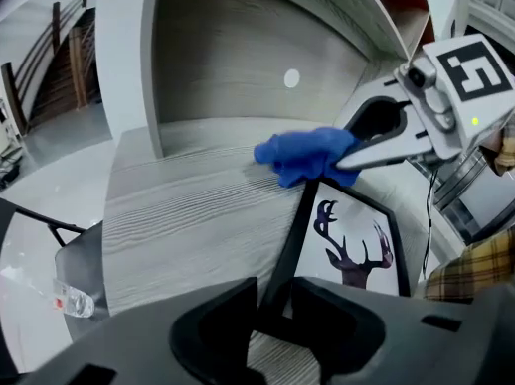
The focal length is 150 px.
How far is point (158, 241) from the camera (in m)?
0.109
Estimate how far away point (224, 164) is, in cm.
19.5
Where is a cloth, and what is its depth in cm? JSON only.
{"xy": [297, 155], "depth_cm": 13.6}
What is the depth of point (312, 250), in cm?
13.4
